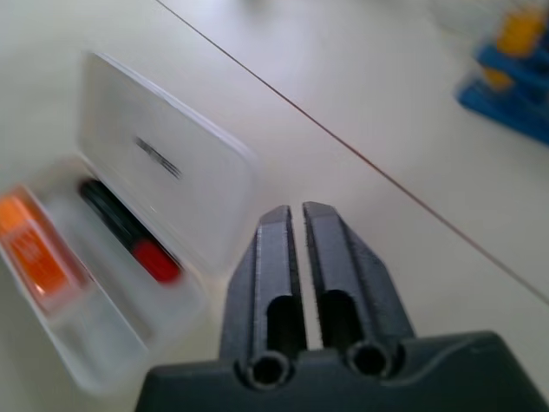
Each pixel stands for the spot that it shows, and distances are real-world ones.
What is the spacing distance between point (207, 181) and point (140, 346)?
0.111 metres

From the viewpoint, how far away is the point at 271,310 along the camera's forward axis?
6.9cm

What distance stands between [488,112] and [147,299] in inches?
13.25

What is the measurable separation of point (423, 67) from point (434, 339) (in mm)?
428

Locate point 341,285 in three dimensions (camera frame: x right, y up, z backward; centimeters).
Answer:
(1.4, -1.6, -7.0)

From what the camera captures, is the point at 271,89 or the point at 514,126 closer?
the point at 514,126

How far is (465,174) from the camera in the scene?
11.96 inches

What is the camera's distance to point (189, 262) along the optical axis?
0.757 ft

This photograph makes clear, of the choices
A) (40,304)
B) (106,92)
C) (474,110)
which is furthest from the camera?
(474,110)

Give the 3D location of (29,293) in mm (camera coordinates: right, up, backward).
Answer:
(-159, -57, -219)

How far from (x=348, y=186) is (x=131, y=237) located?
0.177 m

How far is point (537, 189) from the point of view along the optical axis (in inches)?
11.55

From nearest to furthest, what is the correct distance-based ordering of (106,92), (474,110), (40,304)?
(40,304) < (106,92) < (474,110)

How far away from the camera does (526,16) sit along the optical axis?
0.868 ft

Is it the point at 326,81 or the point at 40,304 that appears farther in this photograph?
the point at 326,81

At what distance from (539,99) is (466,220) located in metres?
0.127

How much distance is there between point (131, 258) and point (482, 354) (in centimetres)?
23.7

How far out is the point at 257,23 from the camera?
0.476 m

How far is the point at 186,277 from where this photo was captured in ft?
0.764

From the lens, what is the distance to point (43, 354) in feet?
0.683

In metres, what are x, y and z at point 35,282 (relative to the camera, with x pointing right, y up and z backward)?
(-0.158, -0.051, -0.222)

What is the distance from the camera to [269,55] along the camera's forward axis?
42.4 cm
